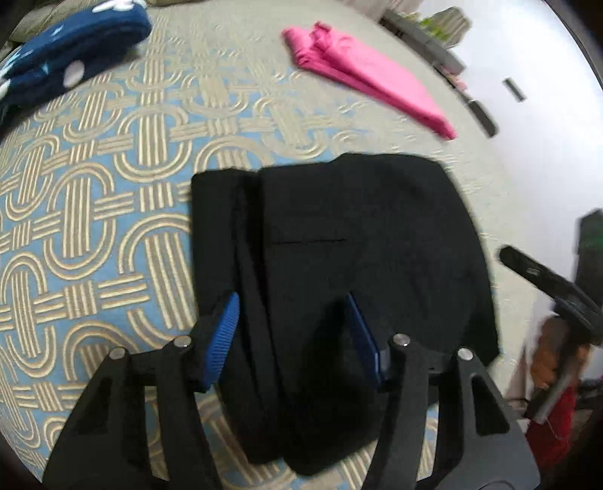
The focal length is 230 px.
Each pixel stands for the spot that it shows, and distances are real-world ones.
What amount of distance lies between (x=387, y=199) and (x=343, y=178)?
45mm

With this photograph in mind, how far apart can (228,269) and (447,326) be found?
0.188 meters

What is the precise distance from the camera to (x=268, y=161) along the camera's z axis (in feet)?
0.554

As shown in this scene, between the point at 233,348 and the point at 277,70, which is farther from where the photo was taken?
the point at 277,70

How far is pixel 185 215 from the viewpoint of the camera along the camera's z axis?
13.1 cm

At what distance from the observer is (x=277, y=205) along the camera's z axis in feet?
0.466

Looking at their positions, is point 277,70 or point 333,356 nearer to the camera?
point 333,356

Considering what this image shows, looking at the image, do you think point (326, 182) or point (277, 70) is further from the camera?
point (277, 70)

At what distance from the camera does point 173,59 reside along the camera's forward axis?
181 millimetres

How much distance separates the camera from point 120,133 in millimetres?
133

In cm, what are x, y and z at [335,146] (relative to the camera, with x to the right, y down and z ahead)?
(3.9, -8.7, 20.1)

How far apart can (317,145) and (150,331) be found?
19.0 centimetres

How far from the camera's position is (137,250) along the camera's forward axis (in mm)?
113

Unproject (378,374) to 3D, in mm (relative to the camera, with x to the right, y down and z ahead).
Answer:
(30, 47, 67)

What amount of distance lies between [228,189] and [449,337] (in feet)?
0.713

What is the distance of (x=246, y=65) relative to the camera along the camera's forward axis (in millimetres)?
213

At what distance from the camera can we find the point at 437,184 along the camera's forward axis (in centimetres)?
21.5

